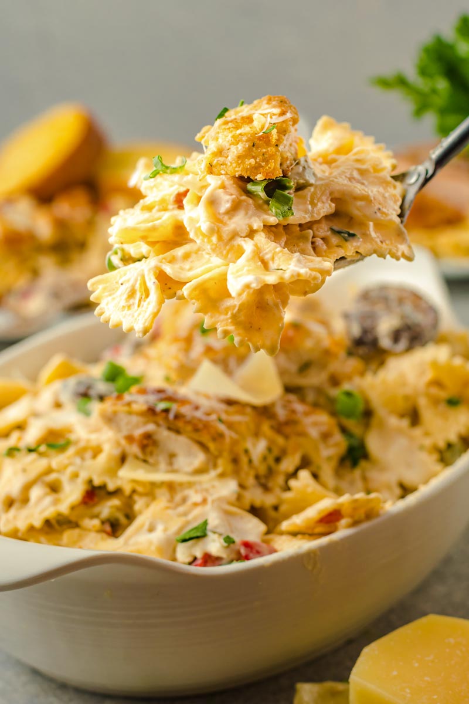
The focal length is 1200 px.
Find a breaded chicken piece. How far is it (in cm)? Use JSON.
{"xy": [224, 433], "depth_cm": 38.5}
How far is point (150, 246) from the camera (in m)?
0.340
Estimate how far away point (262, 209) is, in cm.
32.6
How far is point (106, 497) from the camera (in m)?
0.384
